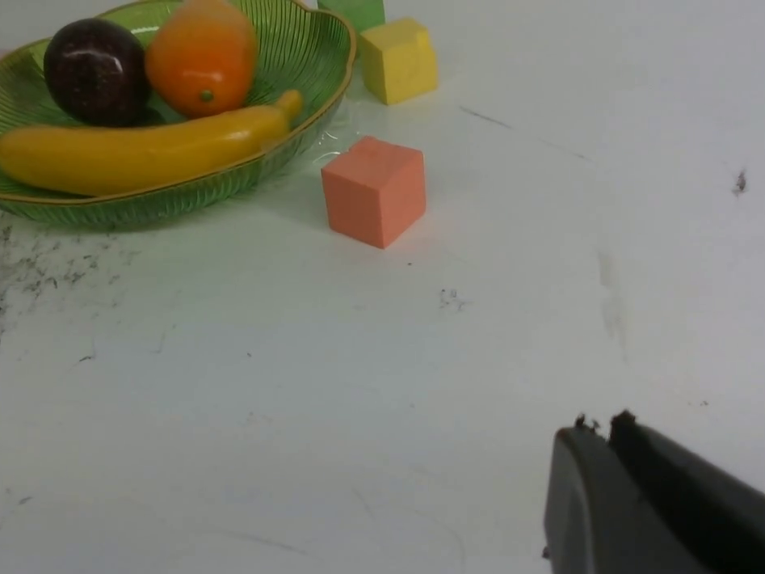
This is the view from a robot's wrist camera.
The width across the orange cube works out to 2.1 inches.
The estimated depth of the orange cube from the camera is 12.9 inches.
